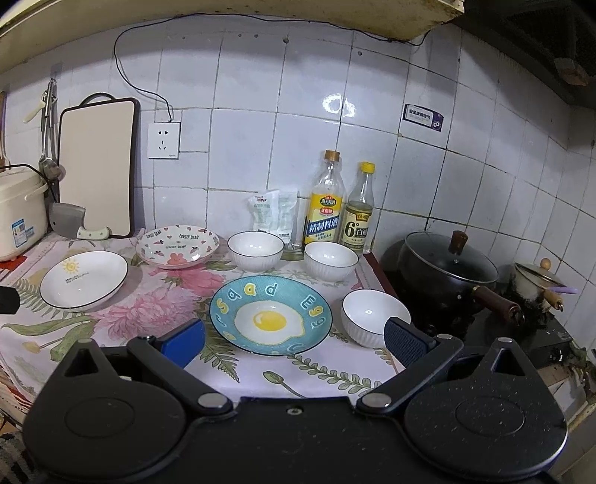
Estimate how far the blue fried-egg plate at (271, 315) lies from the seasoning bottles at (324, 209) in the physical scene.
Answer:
My estimate is 291 mm.
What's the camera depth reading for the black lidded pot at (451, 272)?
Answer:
I'd say 501 mm.
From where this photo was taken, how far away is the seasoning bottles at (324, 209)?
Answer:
Estimated at 637 mm.
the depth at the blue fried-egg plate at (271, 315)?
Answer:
Estimated at 470 mm.
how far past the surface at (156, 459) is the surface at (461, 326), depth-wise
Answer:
535 mm more distance.
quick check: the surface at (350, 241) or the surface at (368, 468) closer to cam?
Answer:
Looks like the surface at (368, 468).
